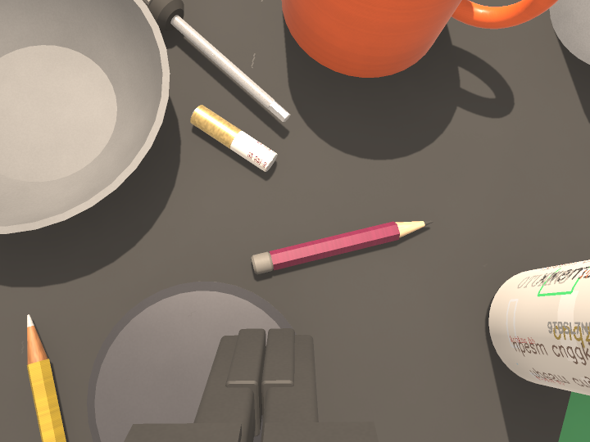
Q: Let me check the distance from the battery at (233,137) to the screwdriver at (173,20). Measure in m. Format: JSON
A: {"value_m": 0.066}
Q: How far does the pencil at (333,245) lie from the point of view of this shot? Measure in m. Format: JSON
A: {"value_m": 0.225}
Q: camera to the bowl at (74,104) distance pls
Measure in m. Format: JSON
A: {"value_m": 0.232}
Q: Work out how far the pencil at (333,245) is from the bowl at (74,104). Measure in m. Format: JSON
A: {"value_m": 0.140}
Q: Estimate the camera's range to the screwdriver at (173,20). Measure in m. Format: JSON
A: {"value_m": 0.236}
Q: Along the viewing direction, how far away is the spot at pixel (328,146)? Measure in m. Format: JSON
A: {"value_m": 0.243}
